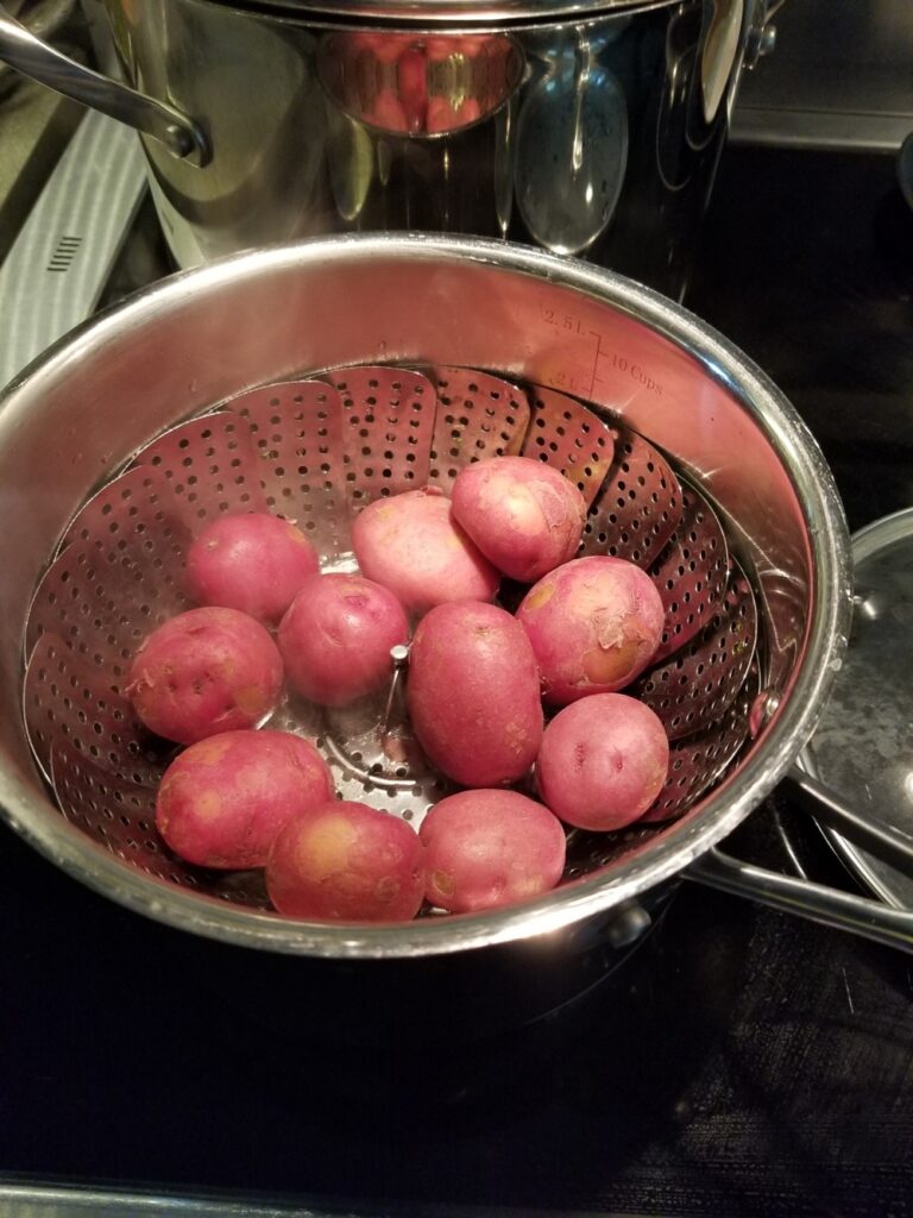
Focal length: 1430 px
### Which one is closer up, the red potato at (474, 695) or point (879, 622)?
the red potato at (474, 695)

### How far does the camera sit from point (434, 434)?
roughly 0.510 m

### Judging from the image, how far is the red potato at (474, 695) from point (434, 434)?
roughly 0.120 m

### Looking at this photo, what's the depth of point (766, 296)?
roughly 0.638 m

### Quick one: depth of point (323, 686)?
roughly 0.467 m

